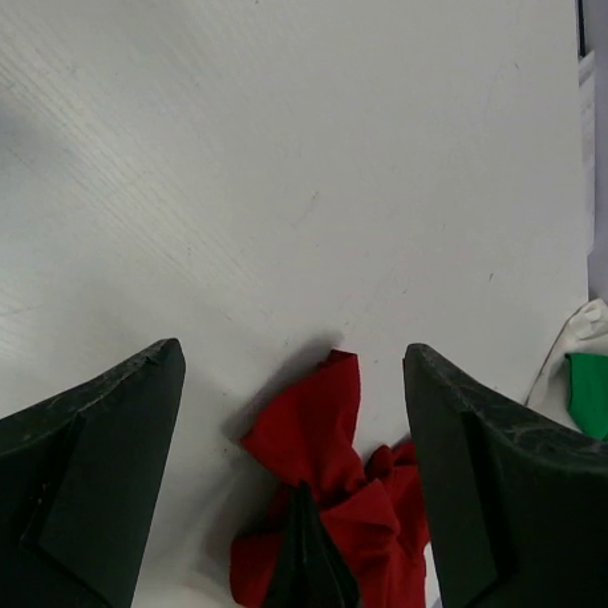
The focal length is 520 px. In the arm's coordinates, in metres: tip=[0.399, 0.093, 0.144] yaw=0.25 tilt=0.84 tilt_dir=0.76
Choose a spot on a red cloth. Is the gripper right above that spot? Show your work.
Red cloth: pixel (300, 436)
Going straight down, the gripper lands at: (102, 231)
Error right in the picture ≈ 0.094 m
Error up in the picture ≈ -0.170 m
Picture right, in the arm's axes = (cos(yaw), sin(yaw)) = (cos(0.25), sin(0.25)) = (0.969, 0.247)
Picture up, in the arm's axes = (-sin(yaw), cos(yaw)) = (-0.247, 0.969)
Move = error right · picture right + error up · picture up = 0.094 · (0.969, 0.247) + (-0.170) · (-0.247, 0.969) = (0.133, -0.142) m
Target = tip + move = (0.399, 0.093) + (0.133, -0.142) = (0.532, -0.049) m
Distance to move = √(0.133² + (-0.142)²) = 0.195 m
Lined up (within 0.02 m)? 0.195 ≥ 0.02, so no
